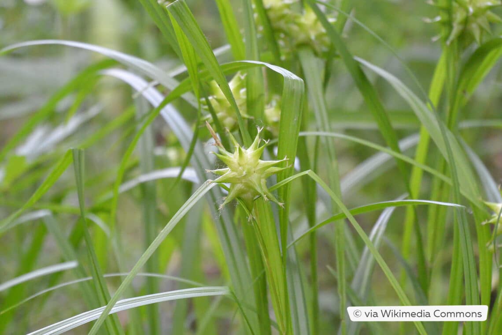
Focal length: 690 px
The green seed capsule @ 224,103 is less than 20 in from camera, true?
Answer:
yes
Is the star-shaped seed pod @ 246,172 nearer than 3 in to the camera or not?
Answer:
no
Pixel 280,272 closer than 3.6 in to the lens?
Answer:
no
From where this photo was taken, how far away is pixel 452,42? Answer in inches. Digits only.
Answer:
11.1
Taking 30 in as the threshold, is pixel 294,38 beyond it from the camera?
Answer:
no
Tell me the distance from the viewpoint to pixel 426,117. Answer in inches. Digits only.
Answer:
10.8
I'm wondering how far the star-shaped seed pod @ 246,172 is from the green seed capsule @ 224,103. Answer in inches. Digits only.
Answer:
2.1
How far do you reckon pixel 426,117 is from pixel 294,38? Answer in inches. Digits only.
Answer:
2.5
